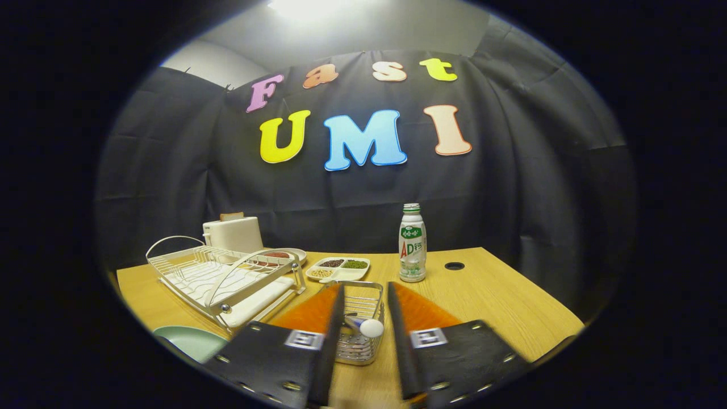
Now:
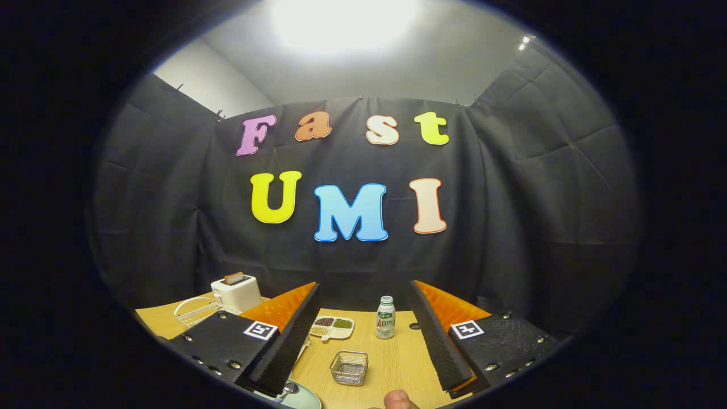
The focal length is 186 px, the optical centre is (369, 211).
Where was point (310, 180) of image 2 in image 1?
[319, 116]
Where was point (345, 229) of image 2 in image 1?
[358, 155]
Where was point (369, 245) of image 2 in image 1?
[386, 170]
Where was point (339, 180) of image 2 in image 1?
[350, 111]
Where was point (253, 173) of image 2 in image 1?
[262, 122]
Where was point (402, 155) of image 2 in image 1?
[412, 89]
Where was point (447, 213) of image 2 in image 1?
[470, 136]
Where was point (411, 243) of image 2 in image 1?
[434, 167]
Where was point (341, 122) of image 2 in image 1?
[347, 70]
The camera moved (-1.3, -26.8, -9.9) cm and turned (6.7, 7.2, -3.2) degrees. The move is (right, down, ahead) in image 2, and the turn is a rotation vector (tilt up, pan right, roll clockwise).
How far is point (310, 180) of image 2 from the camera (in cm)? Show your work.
In image 1: (319, 116)
Lens distortion: too large to triangulate
Depth by eye ≈ 88.3 cm
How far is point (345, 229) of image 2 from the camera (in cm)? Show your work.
In image 1: (358, 155)
Lens distortion: too large to triangulate
Depth by eye ≈ 85.4 cm
